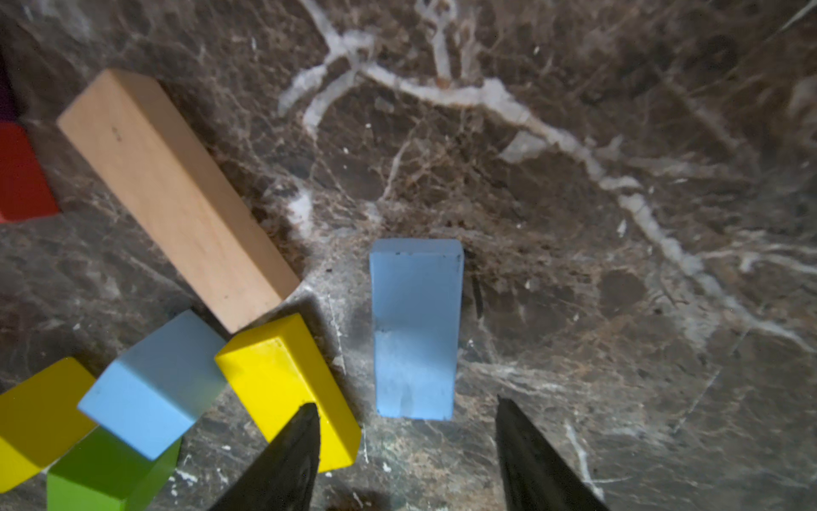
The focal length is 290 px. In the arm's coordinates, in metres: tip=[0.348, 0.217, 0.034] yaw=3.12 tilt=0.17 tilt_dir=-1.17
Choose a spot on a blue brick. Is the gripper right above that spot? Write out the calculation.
Blue brick: at (416, 327)
Going straight down, the gripper lands at: (410, 399)
Offset right in the image ≈ 0.001 m
Offset up in the image ≈ 0.028 m
Image right, in the arm's axes = (cos(yaw), sin(yaw)) = (cos(3.12), sin(3.12)) = (-1.000, 0.022)
Image up, in the arm's axes = (-sin(yaw), cos(yaw)) = (-0.022, -1.000)
Move = offset right × image right + offset up × image up = 0.001 × (-1.000, 0.022) + 0.028 × (-0.022, -1.000) = (-0.002, -0.028) m
Goal = tip + move = (0.348, 0.217) + (-0.002, -0.028) = (0.346, 0.189) m
Length of the move = √((-0.002)² + (-0.028)²) = 0.028 m
Lined up (within 0.02 m)? 0.028 ≥ 0.02, so no
